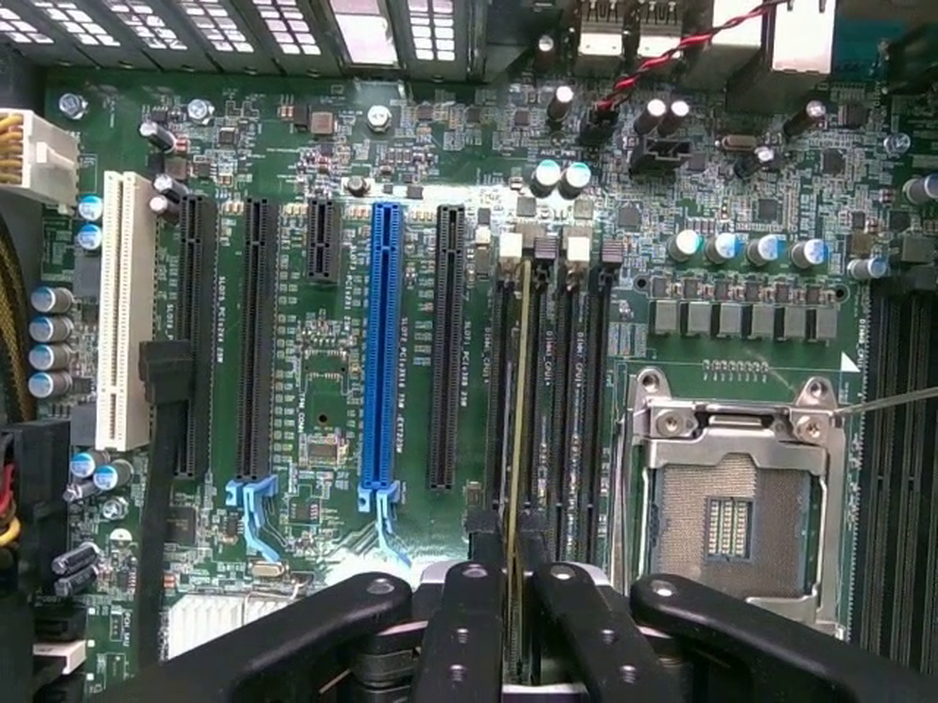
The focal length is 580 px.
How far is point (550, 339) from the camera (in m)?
0.190
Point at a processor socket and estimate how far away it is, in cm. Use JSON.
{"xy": [740, 484], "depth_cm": 19.0}
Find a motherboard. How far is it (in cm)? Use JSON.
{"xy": [450, 303], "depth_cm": 18.7}
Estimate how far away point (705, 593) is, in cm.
10.3
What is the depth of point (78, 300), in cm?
19.1
